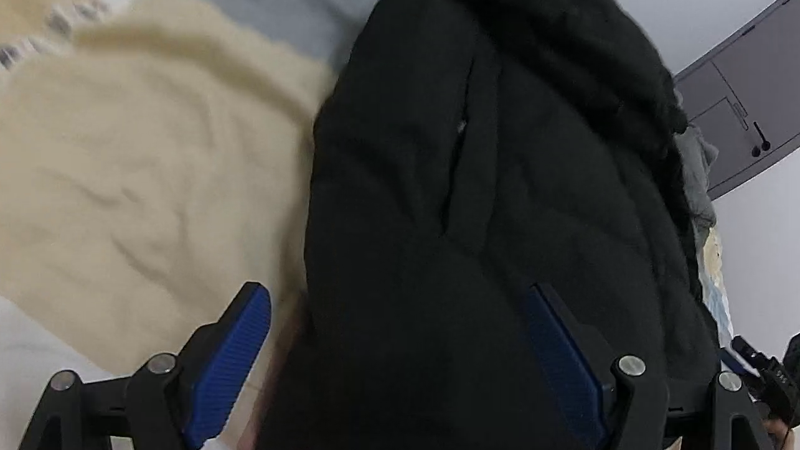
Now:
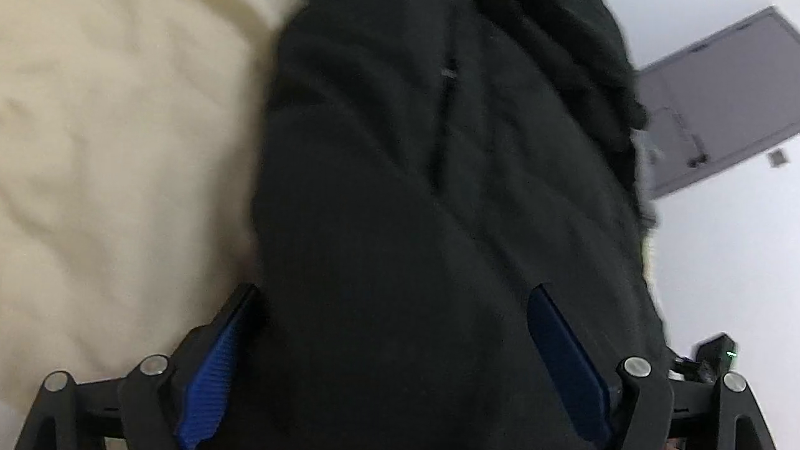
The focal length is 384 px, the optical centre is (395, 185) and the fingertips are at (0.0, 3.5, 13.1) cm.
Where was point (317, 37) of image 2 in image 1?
[343, 119]
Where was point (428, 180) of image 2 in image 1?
[438, 220]
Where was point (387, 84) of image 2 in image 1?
[399, 150]
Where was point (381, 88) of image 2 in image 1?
[394, 154]
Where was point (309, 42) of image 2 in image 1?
[336, 125]
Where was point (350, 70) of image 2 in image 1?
[369, 144]
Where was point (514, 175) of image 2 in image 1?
[520, 205]
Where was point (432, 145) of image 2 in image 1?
[443, 192]
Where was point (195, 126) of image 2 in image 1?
[265, 196]
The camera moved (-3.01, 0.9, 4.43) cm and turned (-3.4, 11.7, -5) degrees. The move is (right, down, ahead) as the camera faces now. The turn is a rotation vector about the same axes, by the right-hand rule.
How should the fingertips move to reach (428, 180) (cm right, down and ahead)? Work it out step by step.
Match in image 1: (438, 220)
Lens distortion: small
Without the rotation = (438, 220) rotated by (3.4, -11.7, 5) degrees = (357, 197)
Disparity in x = 357 - 428 = -71 px
Pixels from centre = 357 - 395 = -38 px
Depth = (focal length · move right - pixels from centre · move ahead) / disparity = (384 · (-3.01) - (-38) · 4.43) / (-71) = (-1155.84 - (-168.34)) / (-71) = -987.5 / (-71) = 13.9 cm
Right of the camera = (x - centre x) · depth / focal length = (428 - 395) · 13.9 / 384 = 1.2 cm
Down from the camera = (y - centre y) · depth / focal length = (180 - 185) · 13.9 / 384 = -0.2 cm
From the fingertips = (right, down, depth) - fingertips = (1.2, -0.2, 13.9) - (0.0, 3.5, 13.1) = (1.2, -3.7, 0.8) cm
Between the fingers? no
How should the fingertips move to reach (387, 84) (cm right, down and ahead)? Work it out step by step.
Match in image 1: (399, 150)
Lens distortion: small
Without the rotation = (399, 150) rotated by (3.4, -11.7, 5) degrees = (324, 123)
Disparity in x = 324 - 387 = -63 px
Pixels from centre = 324 - 395 = -71 px
Depth = (focal length · move right - pixels from centre · move ahead) / disparity = (384 · (-3.01) - (-71) · 4.43) / (-63) = (-1155.84 - (-314.53)) / (-63) = -841.31 / (-63) = 13.4 cm
Right of the camera = (x - centre x) · depth / focal length = (387 - 395) · 13.4 / 384 = -0.3 cm
Down from the camera = (y - centre y) · depth / focal length = (84 - 185) · 13.4 / 384 = -3.5 cm
From the fingertips = (right, down, depth) - fingertips = (-0.3, -3.5, 13.4) - (0.0, 3.5, 13.1) = (-0.3, -7.0, 0.3) cm
Between the fingers? no
